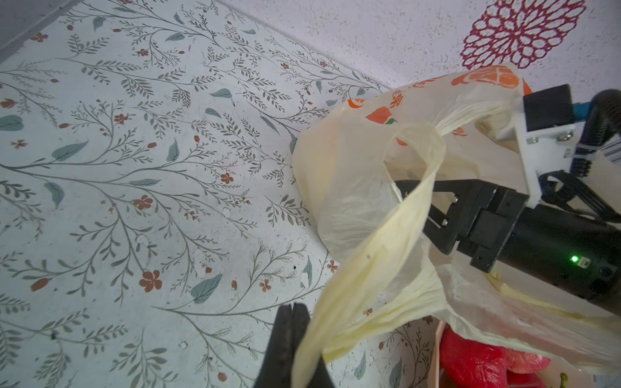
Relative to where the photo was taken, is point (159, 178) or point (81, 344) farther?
point (159, 178)

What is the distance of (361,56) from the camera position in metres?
0.482

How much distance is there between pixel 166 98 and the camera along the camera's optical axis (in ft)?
0.941

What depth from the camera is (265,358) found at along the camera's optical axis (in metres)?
0.063

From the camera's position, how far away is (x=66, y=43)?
27.2 centimetres

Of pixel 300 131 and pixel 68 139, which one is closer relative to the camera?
pixel 68 139

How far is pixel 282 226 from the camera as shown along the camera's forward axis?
0.268 meters

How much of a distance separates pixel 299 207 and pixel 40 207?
0.837 feet

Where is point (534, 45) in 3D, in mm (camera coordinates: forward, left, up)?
(420, -463, 265)

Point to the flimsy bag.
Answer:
(345,188)

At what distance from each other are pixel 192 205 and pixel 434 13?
0.523 metres

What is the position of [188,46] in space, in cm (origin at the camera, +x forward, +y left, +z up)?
(33.6, 16.5, 21.0)

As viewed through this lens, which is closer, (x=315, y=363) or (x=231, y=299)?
(x=315, y=363)

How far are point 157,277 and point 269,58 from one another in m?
0.360

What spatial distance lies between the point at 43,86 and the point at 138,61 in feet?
0.338

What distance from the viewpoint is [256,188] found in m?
0.277

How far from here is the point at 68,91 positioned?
249 millimetres

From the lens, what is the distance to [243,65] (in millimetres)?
358
